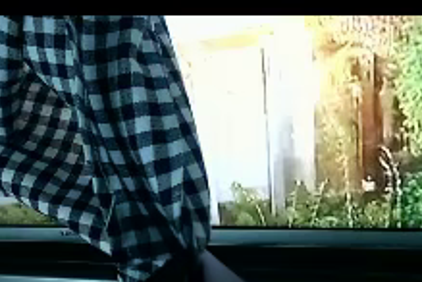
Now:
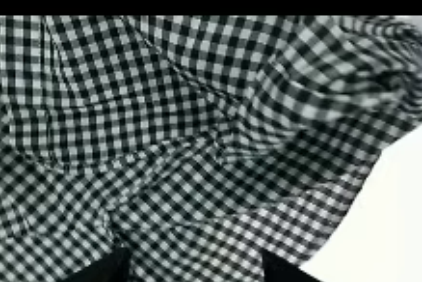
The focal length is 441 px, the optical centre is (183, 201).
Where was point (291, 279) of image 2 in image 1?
on the gripper
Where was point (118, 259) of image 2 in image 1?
on the gripper
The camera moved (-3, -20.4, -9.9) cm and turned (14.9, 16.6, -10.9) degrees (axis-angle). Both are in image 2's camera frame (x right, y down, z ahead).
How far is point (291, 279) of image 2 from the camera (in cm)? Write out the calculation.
Match in image 1: it moves with the camera, so can't triangulate
Depth ≈ 12.5 cm
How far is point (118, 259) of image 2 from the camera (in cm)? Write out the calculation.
Match in image 1: it moves with the camera, so can't triangulate
Depth ≈ 14.7 cm
